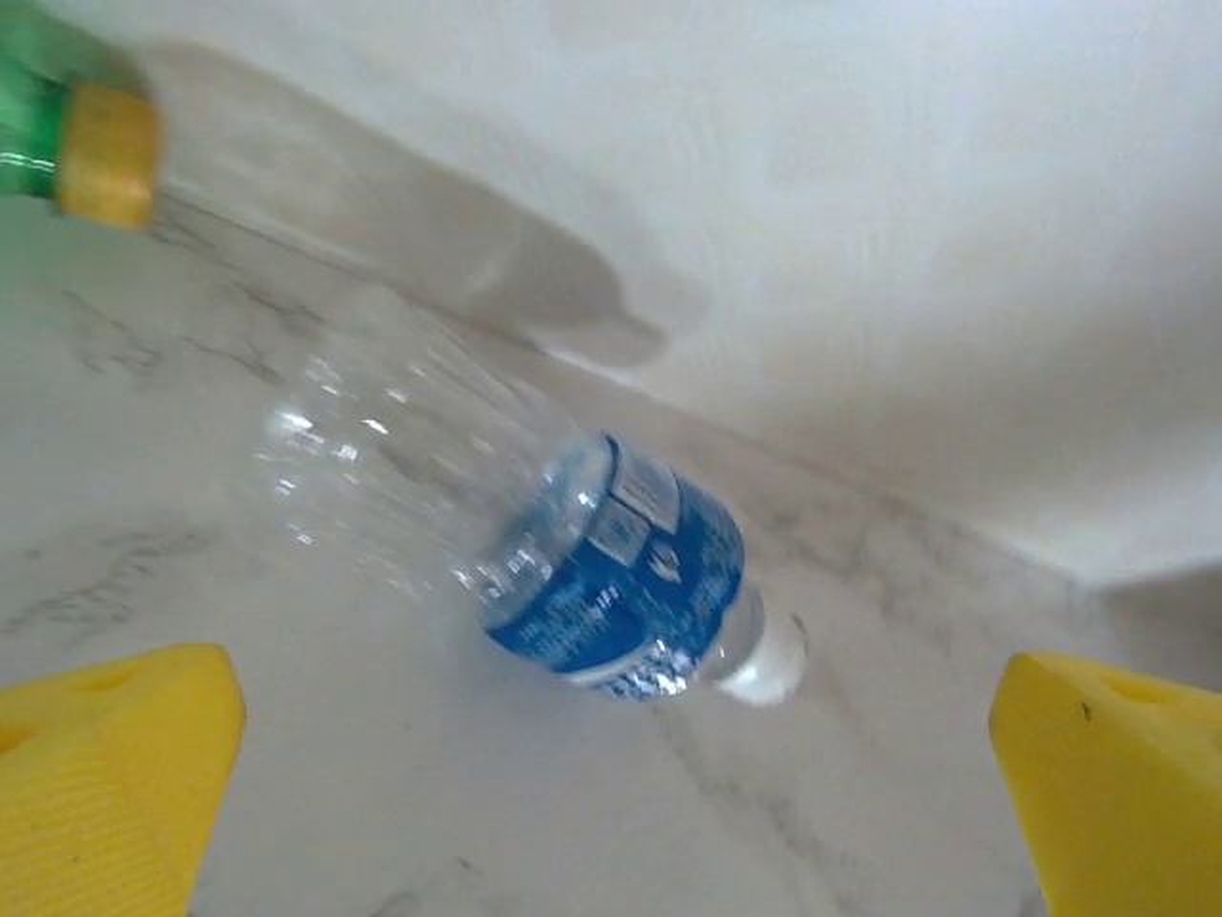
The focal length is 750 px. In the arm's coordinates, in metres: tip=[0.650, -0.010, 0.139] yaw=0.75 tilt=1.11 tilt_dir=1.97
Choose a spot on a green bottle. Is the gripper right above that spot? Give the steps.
Green bottle: pixel (79, 138)
Going straight down, the gripper lands at: (342, 759)
Error right in the image: about -0.093 m
Error up in the image: about 0.119 m
Image right, in the arm's axes = (cos(yaw), sin(yaw)) = (cos(0.75), sin(0.75)) = (0.732, 0.682)
Image up, in the arm's axes = (-sin(yaw), cos(yaw)) = (-0.682, 0.732)
Move = error right * image right + error up * image up = -0.093 * (0.732, 0.682) + 0.119 * (-0.682, 0.732) = (-0.149, 0.024) m
Target = tip + move = (0.650, -0.010) + (-0.149, 0.024) = (0.501, 0.014) m
Distance to move = sqrt((-0.149)^2 + 0.024^2) = 0.151 m
Lined up (within 0.02 m)? 0.151 >= 0.02, so no
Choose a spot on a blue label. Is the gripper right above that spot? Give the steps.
Blue label: pixel (625, 619)
Going straight down, the gripper lands at: (342, 759)
Error right in the image: about 0.044 m
Error up in the image: about 0.030 m
Image right, in the arm's axes = (cos(yaw), sin(yaw)) = (cos(0.75), sin(0.75)) = (0.732, 0.682)
Image up, in the arm's axes = (-sin(yaw), cos(yaw)) = (-0.682, 0.732)
Move = error right * image right + error up * image up = 0.044 * (0.732, 0.682) + 0.030 * (-0.682, 0.732) = (0.012, 0.052) m
Target = tip + move = (0.650, -0.010) + (0.012, 0.052) = (0.662, 0.042) m
Distance to move = sqrt(0.012^2 + 0.052^2) = 0.053 m
Lined up (within 0.02 m)? 0.053 >= 0.02, so no
